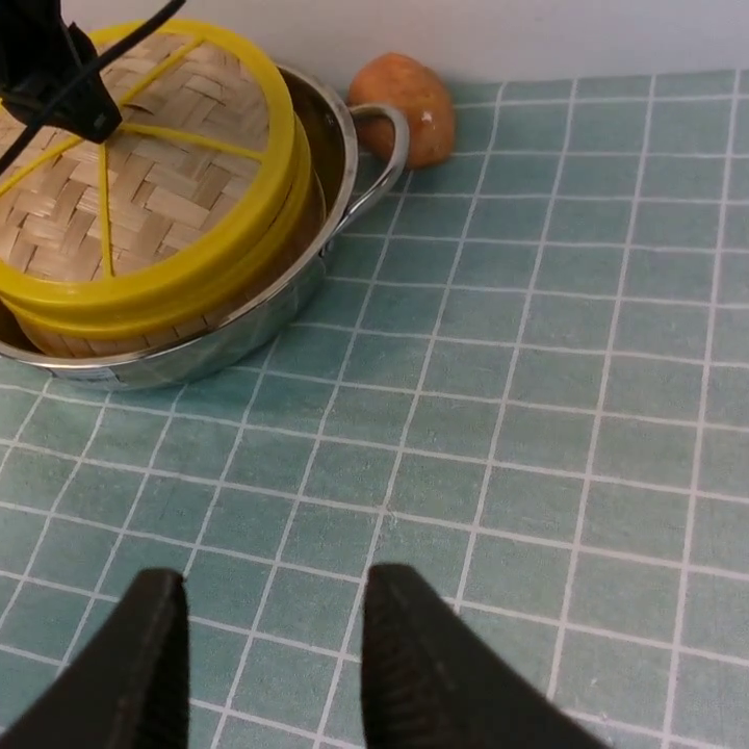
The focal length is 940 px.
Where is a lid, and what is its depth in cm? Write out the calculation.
Location: (81, 256)
Endpoints: (24, 314), (279, 73)
Span in pixels = √((279 - 24)² + (314 - 73)²) = 351 px
Physical span ≈ 21.6 cm
Distance = focal length · physical span / span in pixels = 940 · 21.6 / 351 = 57.8 cm
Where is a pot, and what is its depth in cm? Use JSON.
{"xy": [179, 362], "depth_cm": 56.0}
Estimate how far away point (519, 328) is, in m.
0.556
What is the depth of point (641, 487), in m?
0.472
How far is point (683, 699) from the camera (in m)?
0.409
